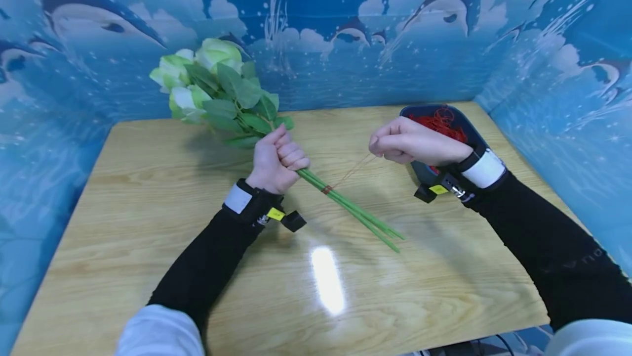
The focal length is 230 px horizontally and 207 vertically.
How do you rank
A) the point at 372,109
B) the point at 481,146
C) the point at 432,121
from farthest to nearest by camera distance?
the point at 372,109, the point at 432,121, the point at 481,146

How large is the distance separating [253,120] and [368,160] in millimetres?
307

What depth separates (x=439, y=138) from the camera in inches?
11.44

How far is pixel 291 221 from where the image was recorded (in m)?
0.327

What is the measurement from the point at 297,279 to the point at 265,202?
17.1 cm

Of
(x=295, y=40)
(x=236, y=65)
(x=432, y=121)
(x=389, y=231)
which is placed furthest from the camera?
(x=432, y=121)

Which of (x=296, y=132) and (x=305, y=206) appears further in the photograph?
(x=296, y=132)

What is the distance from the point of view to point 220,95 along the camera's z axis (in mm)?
371

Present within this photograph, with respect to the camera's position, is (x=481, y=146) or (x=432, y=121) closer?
(x=481, y=146)

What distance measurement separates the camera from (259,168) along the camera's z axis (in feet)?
1.061

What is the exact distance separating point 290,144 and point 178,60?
0.228 meters

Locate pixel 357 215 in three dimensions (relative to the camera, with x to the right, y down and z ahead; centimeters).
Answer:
(5.7, 5.8, 33.2)

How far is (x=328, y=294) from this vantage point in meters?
0.384

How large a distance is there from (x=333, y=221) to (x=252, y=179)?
20.3 cm

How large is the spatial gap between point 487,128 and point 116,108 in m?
0.946

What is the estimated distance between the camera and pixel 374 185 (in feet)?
1.675

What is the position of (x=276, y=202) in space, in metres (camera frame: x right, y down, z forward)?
(-0.059, 0.039, 0.343)

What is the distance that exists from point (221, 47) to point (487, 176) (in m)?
0.420

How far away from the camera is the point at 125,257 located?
0.399 meters

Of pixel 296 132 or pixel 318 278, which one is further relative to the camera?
pixel 296 132

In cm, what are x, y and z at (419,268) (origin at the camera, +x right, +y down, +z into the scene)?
(18.3, 17.7, 41.7)

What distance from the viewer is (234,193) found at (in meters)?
0.318

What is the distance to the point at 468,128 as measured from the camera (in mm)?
563
